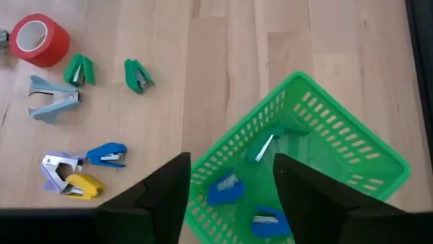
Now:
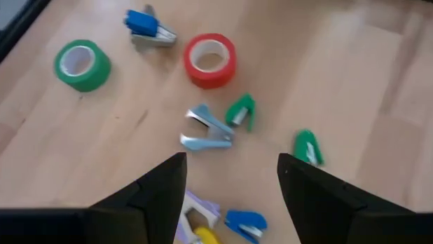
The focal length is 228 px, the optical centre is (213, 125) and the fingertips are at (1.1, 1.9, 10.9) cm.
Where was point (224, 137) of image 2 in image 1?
[69, 96]
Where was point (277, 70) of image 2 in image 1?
[102, 24]
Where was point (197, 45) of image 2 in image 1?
[19, 31]
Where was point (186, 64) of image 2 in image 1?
[15, 50]
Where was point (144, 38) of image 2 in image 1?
out of view
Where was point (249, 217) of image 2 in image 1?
[105, 148]
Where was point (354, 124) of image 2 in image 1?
[173, 38]
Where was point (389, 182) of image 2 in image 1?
[213, 74]
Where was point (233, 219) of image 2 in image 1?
[93, 155]
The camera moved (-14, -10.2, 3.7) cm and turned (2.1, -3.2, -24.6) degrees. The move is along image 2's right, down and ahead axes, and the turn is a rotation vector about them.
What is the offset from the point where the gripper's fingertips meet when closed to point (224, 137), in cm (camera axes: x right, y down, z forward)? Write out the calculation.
Same point in image 1: (69, 96)
Lens distortion: small
Without the rotation = (69, 96) rotated by (-2.1, 3.2, 24.6) degrees = (109, 53)
Shift in x = 109 − 224 = -115 px
Pixels from centre = 109 − 213 = -104 px
Depth = (focal length × move right − pixels from centre × move ahead) ÷ shift = (228 × (-14) − (-104) × 3.7) ÷ (-115) = (-3192 − (-384.8)) ÷ (-115) = -2807.2 ÷ (-115) = 24.4 cm
Right of the camera = (x − centre x) × depth ÷ focal length = (224 − 213) × 24.4 ÷ 228 = 1.2 cm
Down from the camera = (y − centre y) × depth ÷ focal length = (137 − 125) × 24.4 ÷ 228 = 1.3 cm
From the fingertips = (right, down, depth) − fingertips = (1.2, 1.3, 24.4) − (1.1, 1.9, 10.9) = (0.1, -0.6, 13.5) cm
Between the fingers? no
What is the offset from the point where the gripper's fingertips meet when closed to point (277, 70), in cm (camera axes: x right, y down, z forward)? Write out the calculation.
Same point in image 1: (102, 24)
Lens distortion: small
Without the rotation = (102, 24) rotated by (-2.1, 3.2, 24.6) degrees = (167, 3)
Shift in x = 167 − 277 = -110 px
Pixels from centre = 167 − 213 = -46 px
Depth = (focal length × move right − pixels from centre × move ahead) ÷ shift = (228 × (-14) − (-46) × 3.7) ÷ (-110) = (-3192 − (-170.2)) ÷ (-110) = -3021.8 ÷ (-110) = 27.5 cm
Right of the camera = (x − centre x) × depth ÷ focal length = (277 − 213) × 27.5 ÷ 228 = 7.7 cm
Down from the camera = (y − centre y) × depth ÷ focal length = (70 − 125) × 27.5 ÷ 228 = -6.6 cm
From the fingertips = (right, down, depth) − fingertips = (7.7, -6.6, 27.5) − (1.1, 1.9, 10.9) = (6.6, -8.5, 16.6) cm
Between the fingers? no
